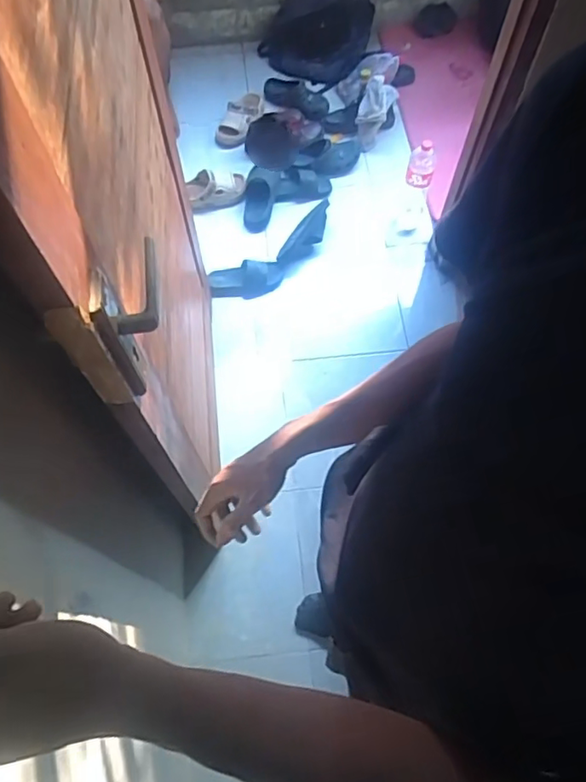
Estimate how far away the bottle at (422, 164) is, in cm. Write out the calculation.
Opposite edges: (429, 140), (415, 188)
True size ≈ 16.1 cm
Apparent size = √((429 - 415)² + (188 - 140)²) = 50 px
Focal length ≈ 560 px
Distance = focal length × true size / apparent size = 560 × 16.1 / 50 = 180.3 cm
